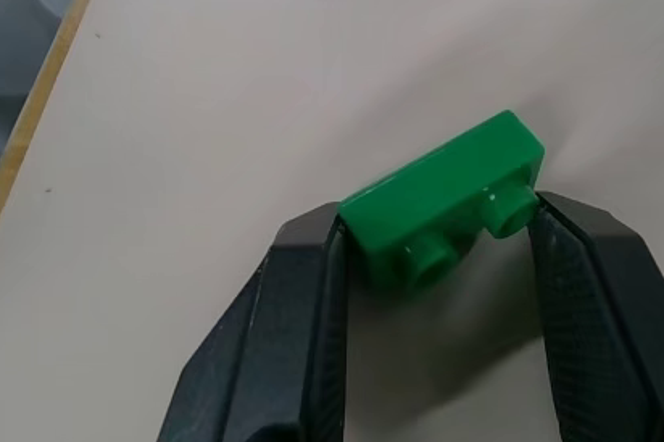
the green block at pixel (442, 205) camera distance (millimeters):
89
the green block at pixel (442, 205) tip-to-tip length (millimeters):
31
